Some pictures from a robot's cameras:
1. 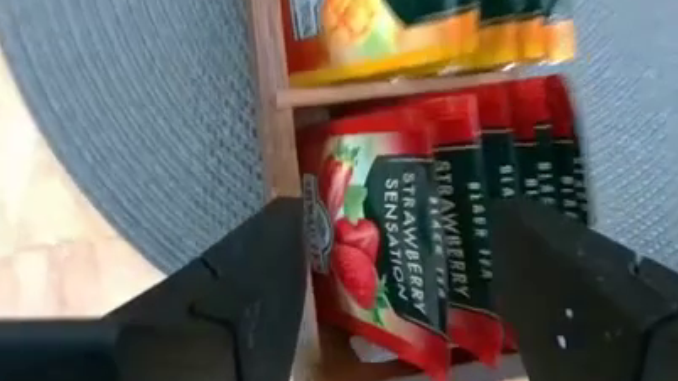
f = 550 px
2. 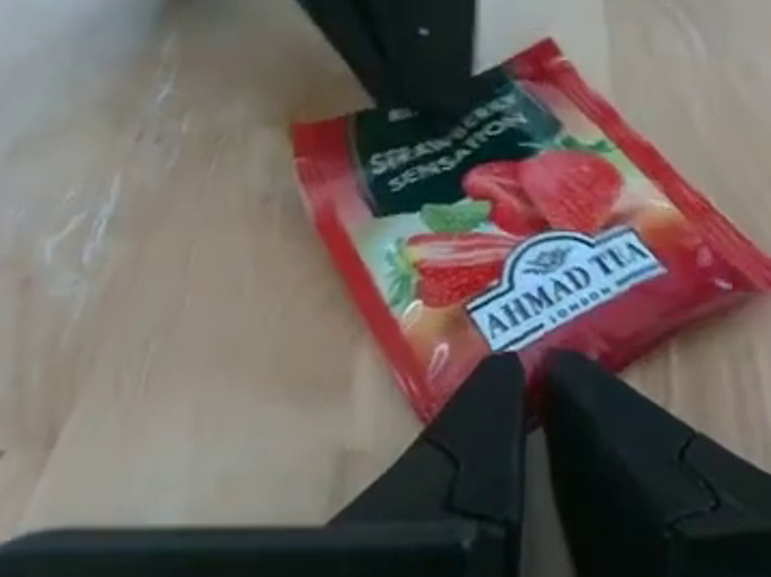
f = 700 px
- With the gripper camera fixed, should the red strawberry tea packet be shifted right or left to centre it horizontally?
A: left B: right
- A
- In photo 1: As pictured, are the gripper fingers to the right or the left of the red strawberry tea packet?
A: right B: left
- B
